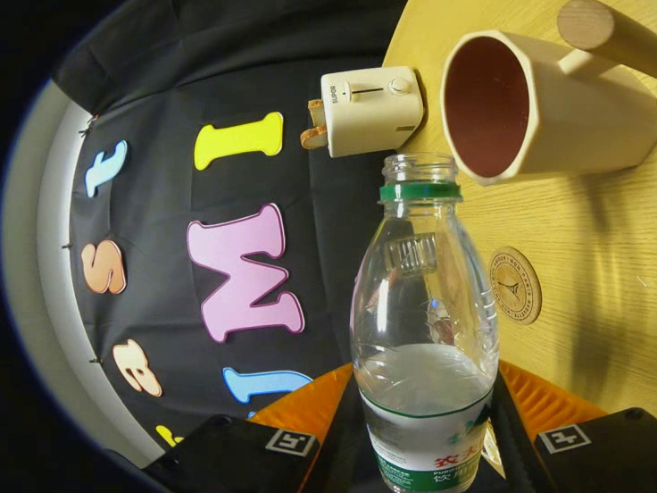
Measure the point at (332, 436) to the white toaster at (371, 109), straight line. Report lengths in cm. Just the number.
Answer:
44.0
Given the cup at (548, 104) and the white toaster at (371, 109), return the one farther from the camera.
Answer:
white toaster
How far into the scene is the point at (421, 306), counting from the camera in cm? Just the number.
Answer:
9.4
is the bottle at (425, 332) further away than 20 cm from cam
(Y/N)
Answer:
N
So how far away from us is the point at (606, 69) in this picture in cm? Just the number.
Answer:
4.5
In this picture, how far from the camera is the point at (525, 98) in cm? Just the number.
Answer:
11.5
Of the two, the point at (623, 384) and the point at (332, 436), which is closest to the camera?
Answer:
point at (332, 436)
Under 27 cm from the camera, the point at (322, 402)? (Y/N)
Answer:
Y
